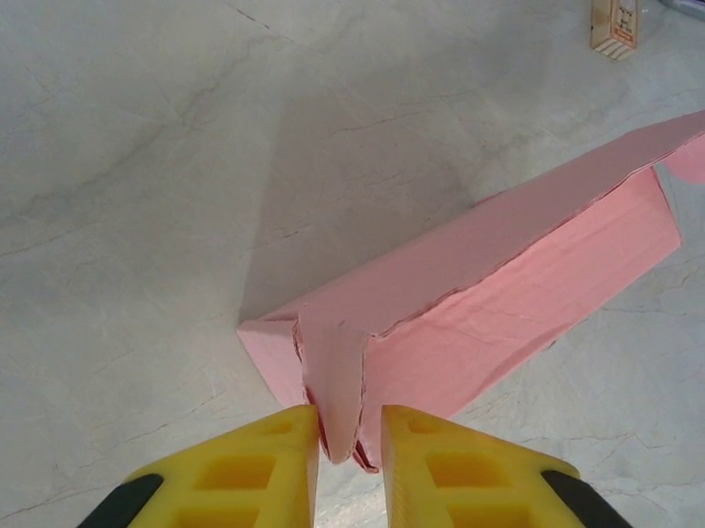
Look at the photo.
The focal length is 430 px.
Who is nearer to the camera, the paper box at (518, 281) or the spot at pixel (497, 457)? the spot at pixel (497, 457)
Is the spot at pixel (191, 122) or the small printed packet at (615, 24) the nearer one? the spot at pixel (191, 122)
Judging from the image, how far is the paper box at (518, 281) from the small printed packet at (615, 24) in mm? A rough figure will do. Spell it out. two hundred eighty-three millimetres
